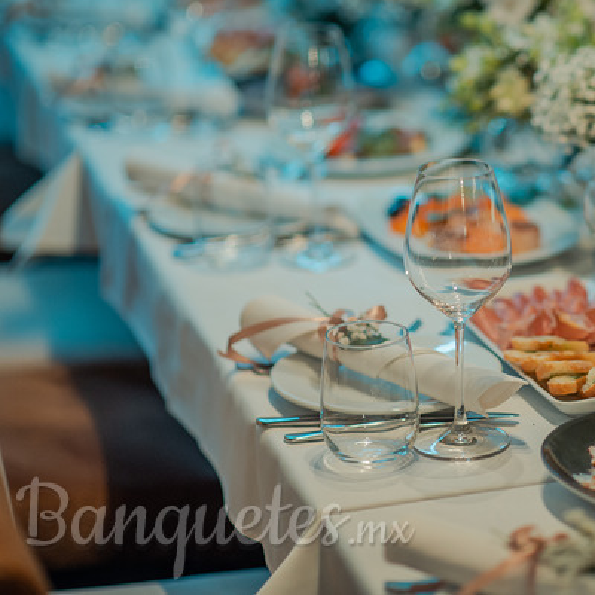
Measure the stemmed wine glass @ column 458, row 275 to the spot at column 393, row 274, straight line. Report lengths in m. roughly 0.44 meters
What is the distance between the camera and the spot at column 570, row 267? Report lengths in m. roughly 1.79 meters
What's the depth to the silver knife @ column 316, row 420? Report lengths in m. roughly 1.41 meters
Out of the stemmed wine glass @ column 458, row 275 and the spot at column 393, row 274, which one is the farther away? the spot at column 393, row 274
Work out how far the white dinner plate @ column 308, row 371 is from the silver knife @ column 316, row 420. Report lengths in m. roughly 0.08 meters
